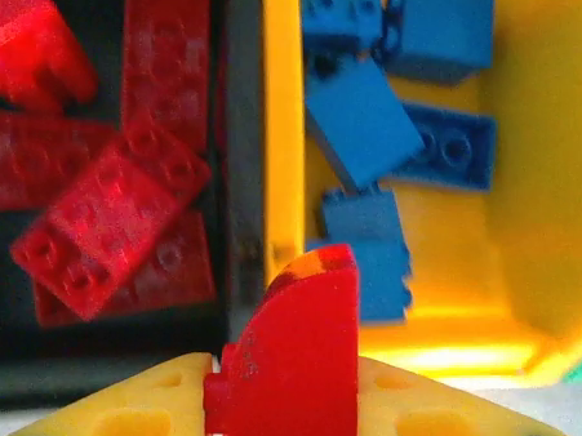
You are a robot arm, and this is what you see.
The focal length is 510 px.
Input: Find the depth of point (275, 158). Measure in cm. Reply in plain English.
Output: The z-distance from the camera to point (275, 158) is 14.3 cm.
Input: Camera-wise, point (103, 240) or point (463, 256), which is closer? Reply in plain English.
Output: The nearer to the camera, of point (103, 240) and point (463, 256), is point (103, 240).
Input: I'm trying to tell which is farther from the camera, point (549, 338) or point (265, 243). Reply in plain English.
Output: Between point (549, 338) and point (265, 243), the more distant from the lens is point (549, 338).
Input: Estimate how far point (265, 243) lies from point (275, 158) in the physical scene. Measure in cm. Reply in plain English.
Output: The segment joining point (275, 158) and point (265, 243) has a length of 2.4 cm.
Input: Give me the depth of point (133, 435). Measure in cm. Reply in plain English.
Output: The scene depth at point (133, 435) is 6.5 cm.
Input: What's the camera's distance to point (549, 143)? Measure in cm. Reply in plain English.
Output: In this image, the depth of point (549, 143) is roughly 19.0 cm.
